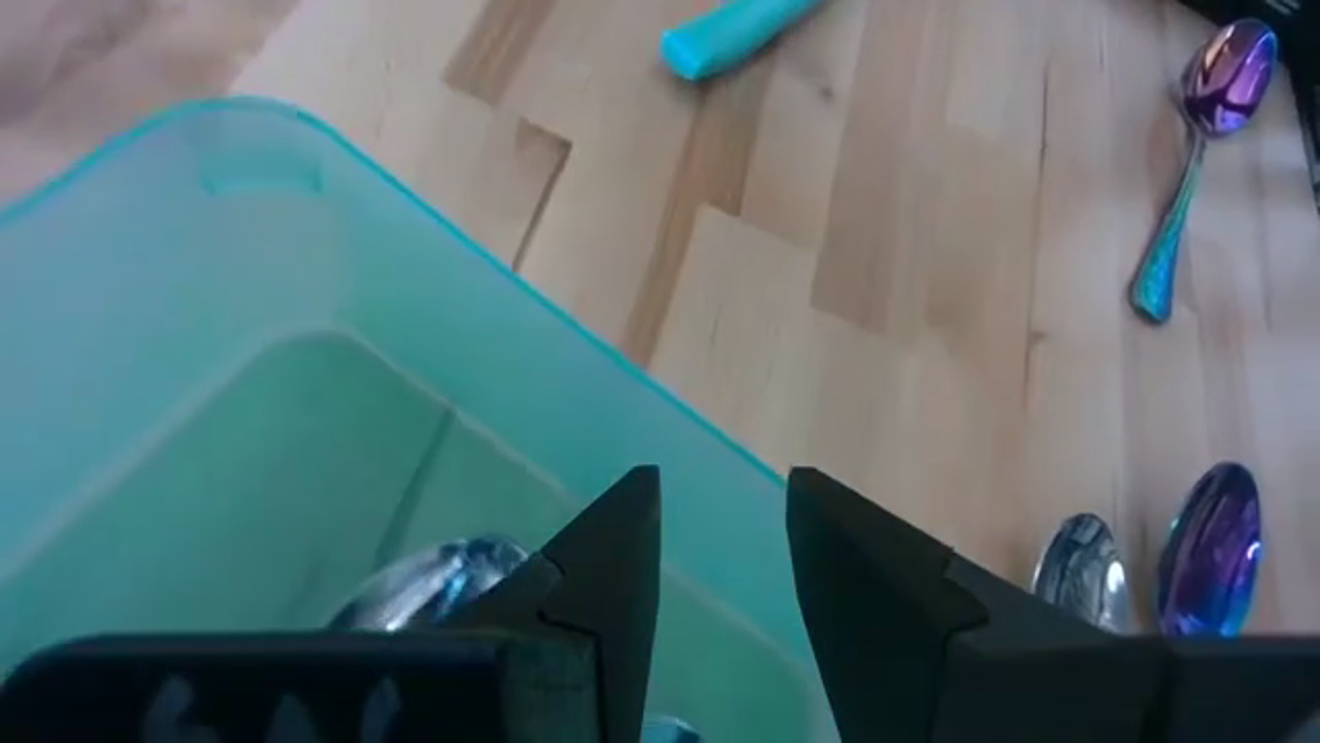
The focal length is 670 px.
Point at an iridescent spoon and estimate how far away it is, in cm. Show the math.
Pixel: (1211, 550)
Edge pixels: (1164, 548), (1261, 548)
Size in the image = 1261 - 1164 = 97 px
True size ≈ 2.9 cm
Distance from the camera = focal length × true size / size in the image = 670 × 2.9 / 97 = 20.0 cm
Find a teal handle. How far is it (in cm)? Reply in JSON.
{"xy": [1158, 271], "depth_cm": 27.8}
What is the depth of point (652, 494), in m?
0.094
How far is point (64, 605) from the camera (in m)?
0.129
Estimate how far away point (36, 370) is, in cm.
14.0
